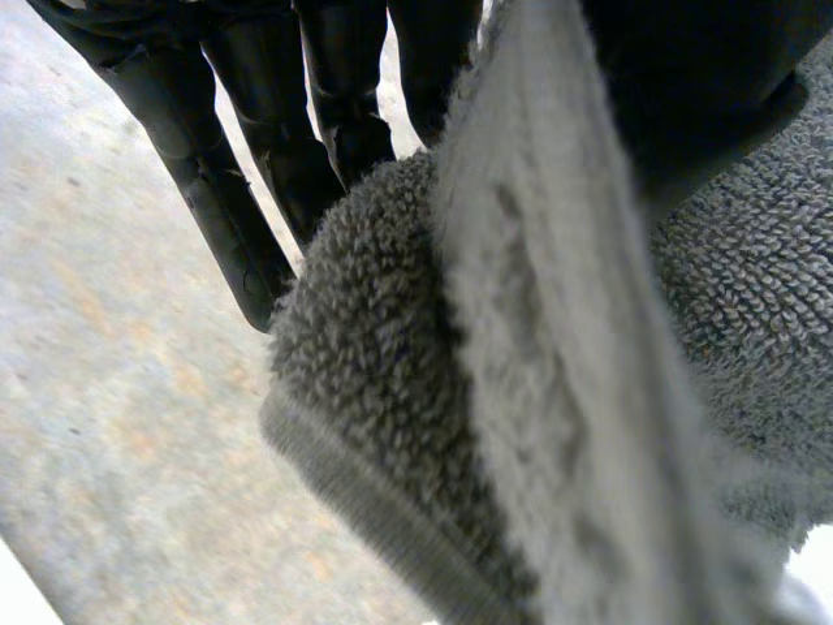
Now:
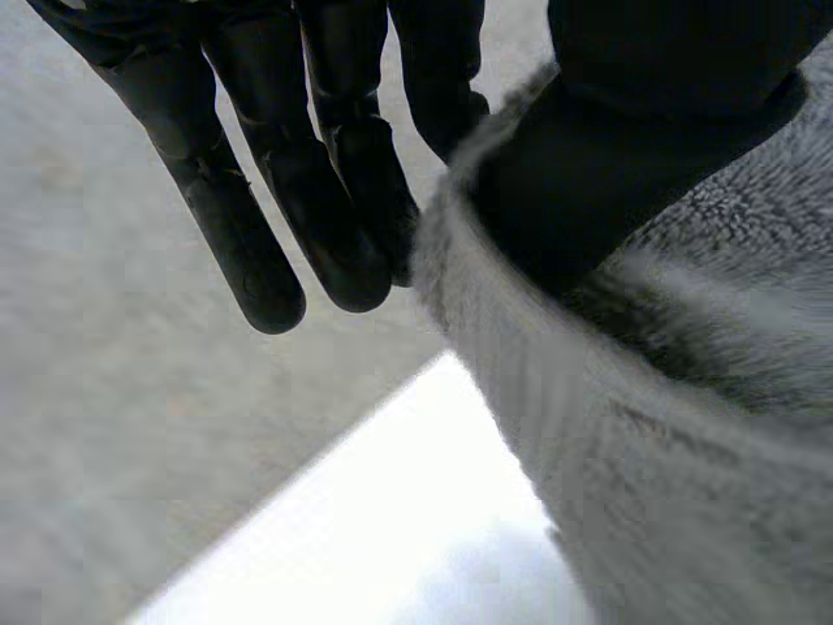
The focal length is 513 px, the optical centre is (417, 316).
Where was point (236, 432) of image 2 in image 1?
[367, 588]
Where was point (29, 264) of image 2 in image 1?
[219, 450]
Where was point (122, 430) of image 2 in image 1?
[279, 585]
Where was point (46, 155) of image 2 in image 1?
[234, 367]
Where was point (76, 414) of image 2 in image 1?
[245, 571]
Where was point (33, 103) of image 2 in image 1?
[228, 330]
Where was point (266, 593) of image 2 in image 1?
out of view
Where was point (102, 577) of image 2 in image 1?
out of view
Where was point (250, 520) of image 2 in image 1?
out of view
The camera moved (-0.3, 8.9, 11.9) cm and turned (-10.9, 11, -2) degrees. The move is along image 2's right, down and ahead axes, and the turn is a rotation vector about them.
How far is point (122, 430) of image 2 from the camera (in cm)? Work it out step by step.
In image 1: (279, 585)
Lens distortion: small
Without the rotation = (279, 585) rotated by (10.9, -11, 2) degrees = (174, 478)
Parallax in x = 174 − 122 = 52 px
Pixels from centre = 174 − 417 = -243 px
Depth = (focal length × move right − pixels from centre × move ahead) ÷ parallax = (513 × (-0.3) − (-243) × 11.9) ÷ 52 = (-153.9 − (-2891.7)) ÷ 52 = 2737.8 ÷ 52 = 52.7 cm
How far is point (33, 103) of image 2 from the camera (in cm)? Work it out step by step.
In image 1: (228, 330)
Lens distortion: small
Without the rotation = (228, 330) rotated by (10.9, -11, 2) degrees = (103, 219)
Parallax in y = 219 − 103 = 116 px
Pixels from centre = 219 − 316 = -97 px
Depth = (focal length × move down − pixels from centre × move ahead) ÷ parallax = (513 × 8.9 − (-97) × 11.9) ÷ 116 = (4565.7 − (-1154.3)) ÷ 116 = 5720 ÷ 116 = 49.3 cm
